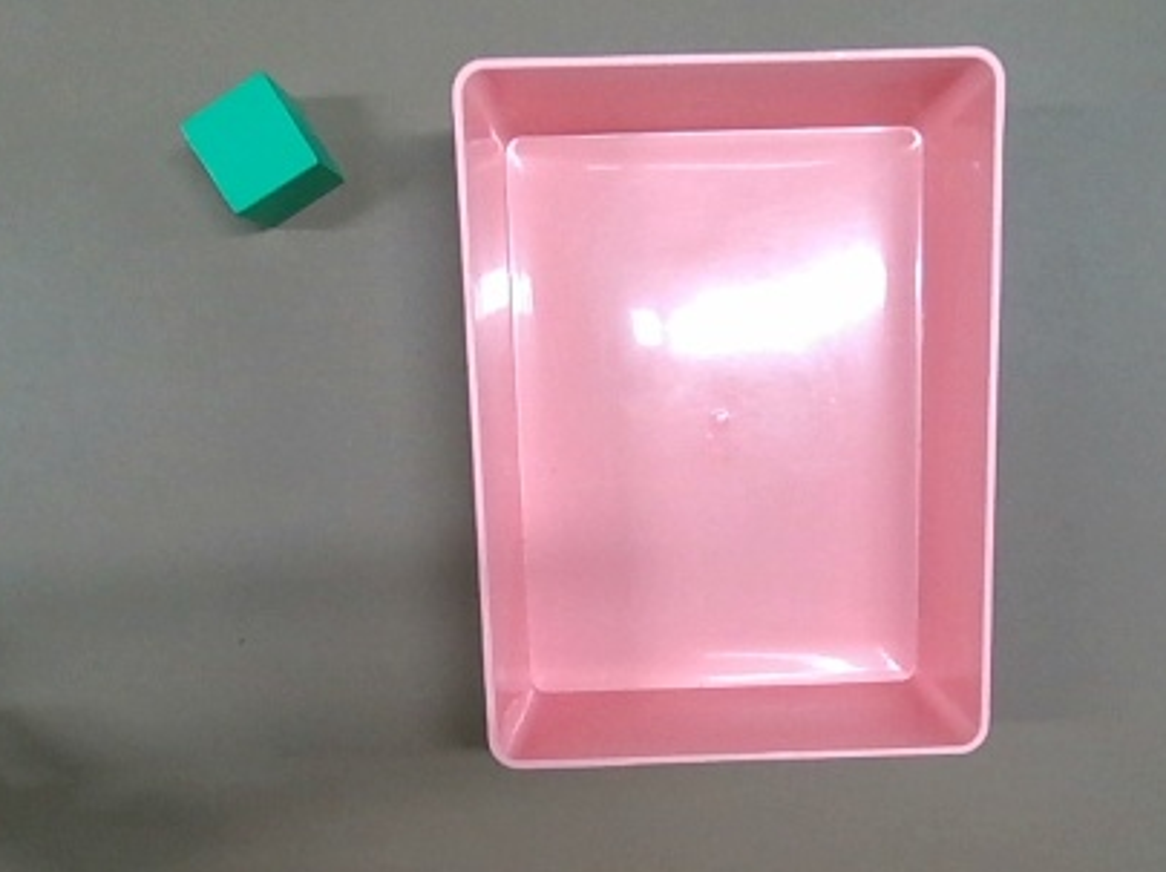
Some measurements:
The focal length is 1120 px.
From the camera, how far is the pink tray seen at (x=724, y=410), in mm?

~603 mm.

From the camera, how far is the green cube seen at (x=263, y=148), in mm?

~529 mm.

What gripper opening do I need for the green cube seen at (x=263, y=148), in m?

~0.055 m.

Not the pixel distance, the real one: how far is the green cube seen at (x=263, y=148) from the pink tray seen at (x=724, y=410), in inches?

~10.3 in.

